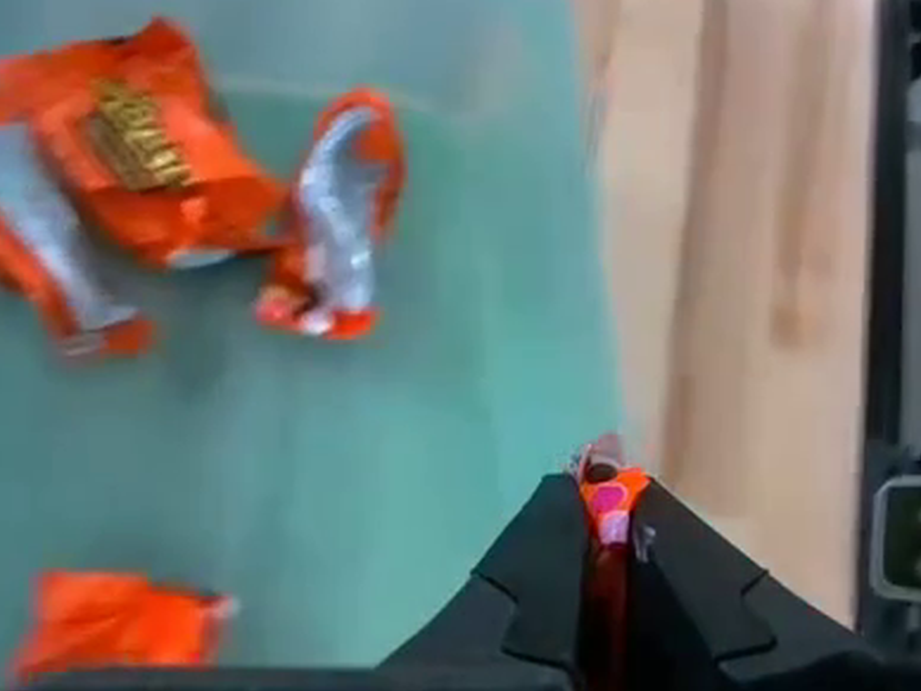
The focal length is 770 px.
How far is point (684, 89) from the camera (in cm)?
30.3
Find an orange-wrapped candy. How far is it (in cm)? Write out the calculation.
Pixel: (160, 176)
Opposite edges: (79, 44), (217, 260)
Size in pixels = sqrt((217 - 79)^2 + (260 - 44)^2) = 256 px
Real size: about 6.4 cm
Distance = focal length * real size / size in pixels = 770 * 6.4 / 256 = 19.2 cm
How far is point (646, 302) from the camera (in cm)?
28.0
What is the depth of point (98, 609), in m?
0.180
